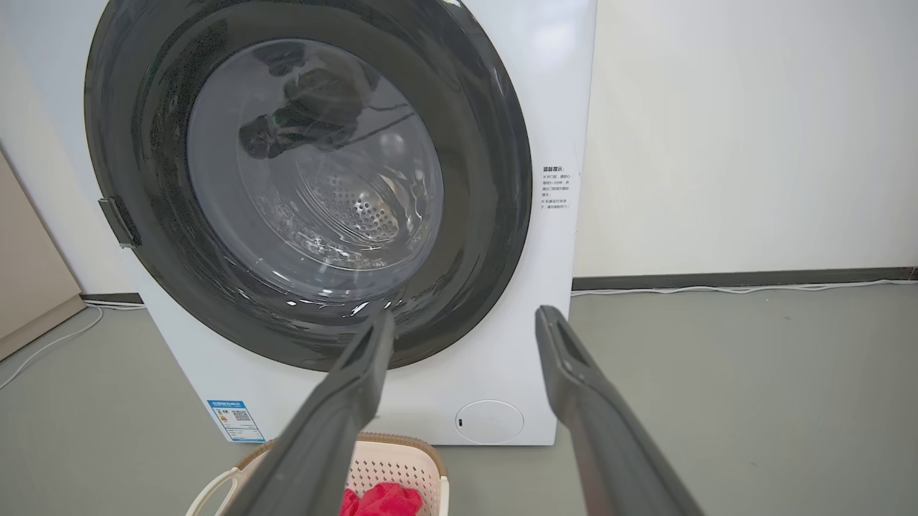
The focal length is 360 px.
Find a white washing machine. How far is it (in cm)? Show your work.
Pixel: (336, 138)
Edges: (109, 222), (574, 222)
Size in pixels = 574 - 109 = 465 px
Physical size: about 52.4 cm
Depth = focal length * physical size / size in pixels = 360 * 52.4 / 465 = 40.6 cm
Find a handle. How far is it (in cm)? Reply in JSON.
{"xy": [231, 475], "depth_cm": 43.4}
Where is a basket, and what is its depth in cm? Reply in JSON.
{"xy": [396, 459], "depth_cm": 48.3}
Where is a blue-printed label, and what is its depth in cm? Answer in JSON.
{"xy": [231, 411], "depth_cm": 58.7}
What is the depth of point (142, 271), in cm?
45.6
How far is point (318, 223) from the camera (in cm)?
46.1
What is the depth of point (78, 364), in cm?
88.9
